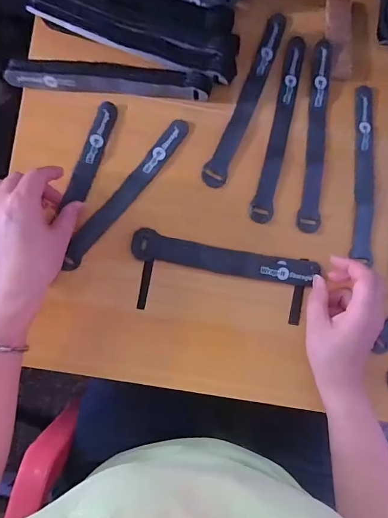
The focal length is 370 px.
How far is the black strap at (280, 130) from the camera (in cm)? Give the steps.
Opposite edges: (296, 36), (259, 223)
Real span ≈ 20.8 cm
Span in pixels = sqrt((296 - 259)^2 + (223 - 36)^2) = 191 px
Depth = focal length * real span / span in pixels = 370 * 20.8 / 191 = 40.3 cm
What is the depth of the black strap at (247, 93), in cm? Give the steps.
Opposite edges: (279, 14), (209, 186)
Real span ≈ 19.7 cm
Span in pixels = sqrt((279 - 209)^2 + (186 - 14)^2) = 186 px
Depth = focal length * real span / span in pixels = 370 * 19.7 / 186 = 39.2 cm
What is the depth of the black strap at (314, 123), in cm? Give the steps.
Opposite edges: (321, 39), (307, 233)
Real span ≈ 21.3 cm
Span in pixels = sqrt((321 - 307)^2 + (233 - 39)^2) = 195 px
Depth = focal length * real span / span in pixels = 370 * 21.3 / 195 = 40.4 cm
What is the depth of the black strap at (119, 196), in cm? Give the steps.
Opposite edges: (187, 122), (62, 266)
Real span ≈ 19.4 cm
Span in pixels = sqrt((187 - 62)^2 + (266 - 122)^2) = 191 px
Depth = focal length * real span / span in pixels = 370 * 19.4 / 191 = 37.6 cm
